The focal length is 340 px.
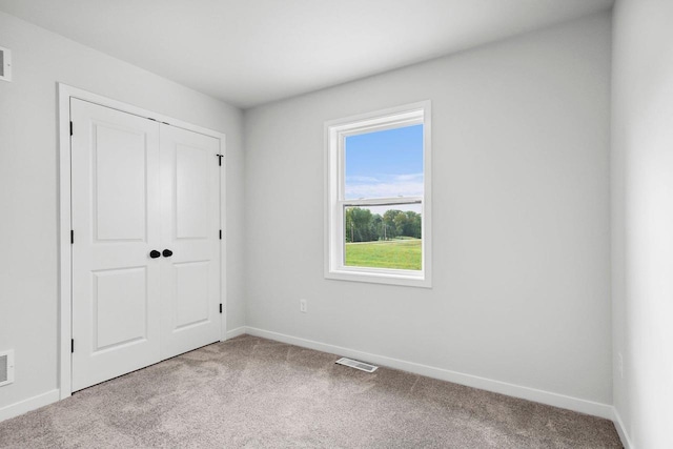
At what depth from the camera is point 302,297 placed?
348 cm

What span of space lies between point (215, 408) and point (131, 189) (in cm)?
184

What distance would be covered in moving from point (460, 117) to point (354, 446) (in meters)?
2.31

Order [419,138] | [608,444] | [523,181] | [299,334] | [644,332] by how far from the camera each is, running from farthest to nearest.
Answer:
[299,334] → [419,138] → [523,181] → [608,444] → [644,332]

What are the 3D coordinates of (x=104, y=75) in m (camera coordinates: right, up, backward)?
(-1.81, 1.16, -2.68)

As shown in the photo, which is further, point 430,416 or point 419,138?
point 419,138

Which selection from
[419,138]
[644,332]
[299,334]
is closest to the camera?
[644,332]

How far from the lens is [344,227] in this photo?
342cm

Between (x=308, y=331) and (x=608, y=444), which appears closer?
(x=608, y=444)

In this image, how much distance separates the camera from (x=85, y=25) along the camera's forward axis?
230cm

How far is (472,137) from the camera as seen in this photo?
2566 millimetres

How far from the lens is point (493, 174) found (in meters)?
2.49

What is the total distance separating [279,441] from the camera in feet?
6.23

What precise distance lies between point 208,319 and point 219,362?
1.97 feet

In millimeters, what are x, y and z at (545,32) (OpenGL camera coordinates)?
(1403, 1293, -2309)

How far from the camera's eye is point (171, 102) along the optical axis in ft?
10.4

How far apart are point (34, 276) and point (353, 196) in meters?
2.50

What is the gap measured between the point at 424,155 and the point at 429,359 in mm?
1639

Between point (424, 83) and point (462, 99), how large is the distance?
1.15 ft

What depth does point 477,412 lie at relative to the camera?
2.19 meters

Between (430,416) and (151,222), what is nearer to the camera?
(430,416)

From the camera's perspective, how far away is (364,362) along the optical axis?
3.03 meters

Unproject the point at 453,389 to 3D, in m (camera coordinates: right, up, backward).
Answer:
(0.86, -1.21, -2.51)
